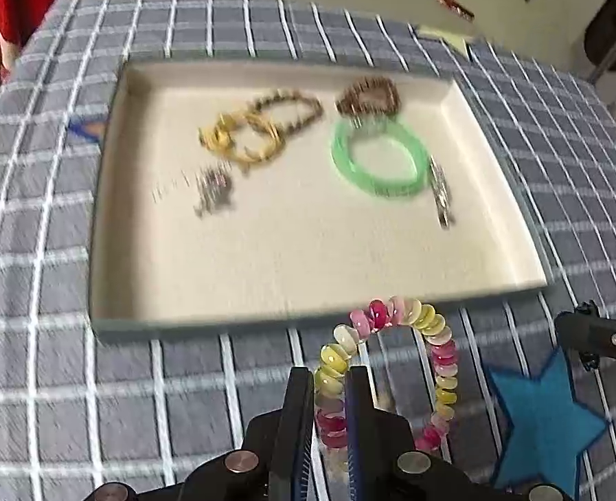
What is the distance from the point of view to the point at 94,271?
20.4 centimetres

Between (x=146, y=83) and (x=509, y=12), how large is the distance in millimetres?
811

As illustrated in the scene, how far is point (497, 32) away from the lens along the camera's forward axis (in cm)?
69.6

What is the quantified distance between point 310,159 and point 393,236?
8.3 cm

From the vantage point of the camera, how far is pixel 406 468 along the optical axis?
70mm

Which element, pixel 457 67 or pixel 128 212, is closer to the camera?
pixel 128 212

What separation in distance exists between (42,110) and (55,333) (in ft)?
0.64

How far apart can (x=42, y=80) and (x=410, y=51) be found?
1.247 ft

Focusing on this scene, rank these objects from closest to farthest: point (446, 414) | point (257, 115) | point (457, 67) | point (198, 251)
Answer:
point (446, 414) < point (198, 251) < point (257, 115) < point (457, 67)

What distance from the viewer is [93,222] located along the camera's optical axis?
21.3 cm

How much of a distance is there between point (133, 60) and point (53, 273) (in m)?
0.17

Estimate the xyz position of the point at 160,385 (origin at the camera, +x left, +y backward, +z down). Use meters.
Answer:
(0.081, -0.212, 0.072)

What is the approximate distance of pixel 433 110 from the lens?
1.243 feet

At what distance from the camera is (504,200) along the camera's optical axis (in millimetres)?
311

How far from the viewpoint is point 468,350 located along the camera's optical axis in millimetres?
261

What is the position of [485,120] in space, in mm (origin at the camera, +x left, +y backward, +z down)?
(-181, -395, -136)

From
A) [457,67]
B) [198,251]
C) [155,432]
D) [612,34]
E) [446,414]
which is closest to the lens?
[446,414]

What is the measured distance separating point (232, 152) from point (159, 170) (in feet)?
0.17

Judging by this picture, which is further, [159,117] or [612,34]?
[612,34]

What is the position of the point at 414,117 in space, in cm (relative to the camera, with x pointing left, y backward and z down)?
(-9.6, -36.5, -12.2)

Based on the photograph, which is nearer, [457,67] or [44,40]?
[44,40]

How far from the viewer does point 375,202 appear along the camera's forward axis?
0.985 ft

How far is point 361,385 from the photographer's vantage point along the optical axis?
10.5 cm
